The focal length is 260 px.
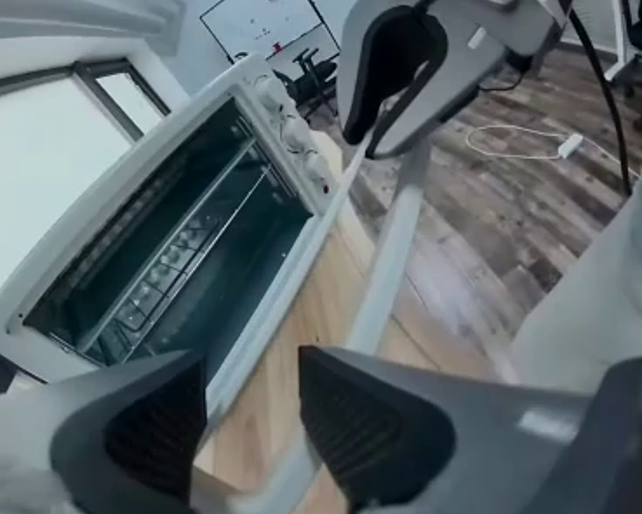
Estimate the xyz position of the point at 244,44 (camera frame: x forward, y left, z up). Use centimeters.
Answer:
(221.5, 70.5, 230.7)

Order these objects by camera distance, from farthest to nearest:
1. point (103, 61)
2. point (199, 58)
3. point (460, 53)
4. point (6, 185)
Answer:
point (199, 58) > point (103, 61) > point (6, 185) > point (460, 53)

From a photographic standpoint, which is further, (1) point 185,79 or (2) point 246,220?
(1) point 185,79

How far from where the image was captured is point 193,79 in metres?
2.305

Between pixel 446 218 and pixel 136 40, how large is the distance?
2793mm

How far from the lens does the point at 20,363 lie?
11.4cm

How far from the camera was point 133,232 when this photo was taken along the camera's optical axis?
0.336 metres

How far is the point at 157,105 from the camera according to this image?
195.1cm

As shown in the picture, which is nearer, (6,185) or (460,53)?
(460,53)

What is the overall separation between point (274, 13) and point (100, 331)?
10.793 feet

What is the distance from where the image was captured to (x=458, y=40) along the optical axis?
0.114 m

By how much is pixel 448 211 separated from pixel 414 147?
122.9 cm

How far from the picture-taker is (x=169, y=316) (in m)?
0.432

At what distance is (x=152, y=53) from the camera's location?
1718 millimetres

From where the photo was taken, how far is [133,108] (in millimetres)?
1558

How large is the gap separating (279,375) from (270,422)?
0.054 m

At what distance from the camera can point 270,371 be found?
0.308 m

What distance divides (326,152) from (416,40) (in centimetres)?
45.9

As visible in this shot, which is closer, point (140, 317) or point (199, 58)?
point (140, 317)

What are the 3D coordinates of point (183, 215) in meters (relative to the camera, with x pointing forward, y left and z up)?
(0.240, 0.138, 0.041)

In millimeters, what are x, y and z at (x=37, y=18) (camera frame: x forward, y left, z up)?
(464, 1324, 1176)

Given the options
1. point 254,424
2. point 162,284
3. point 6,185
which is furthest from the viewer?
point 6,185

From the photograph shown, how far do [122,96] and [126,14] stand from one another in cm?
73.1
